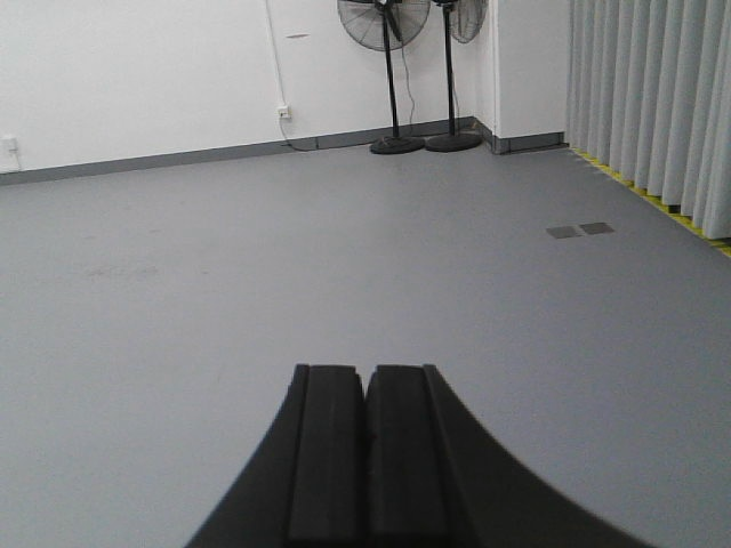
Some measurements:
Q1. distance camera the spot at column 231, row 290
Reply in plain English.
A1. Along the camera's viewing axis, the spot at column 231, row 290 is 2.24 m out.

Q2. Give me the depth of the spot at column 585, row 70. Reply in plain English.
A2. The spot at column 585, row 70 lies at roughly 3.00 m from the camera.

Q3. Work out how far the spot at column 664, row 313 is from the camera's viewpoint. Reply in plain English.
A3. The distance between the lens and the spot at column 664, row 313 is 1.75 m.

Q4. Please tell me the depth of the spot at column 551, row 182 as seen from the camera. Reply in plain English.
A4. The spot at column 551, row 182 lies at roughly 2.93 m from the camera.

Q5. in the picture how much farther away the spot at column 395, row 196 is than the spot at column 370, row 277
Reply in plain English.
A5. Relative to the spot at column 370, row 277, the spot at column 395, row 196 is further back by 0.83 m.

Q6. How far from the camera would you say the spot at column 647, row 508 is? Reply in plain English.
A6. The camera's distance to the spot at column 647, row 508 comes out to 1.15 m.

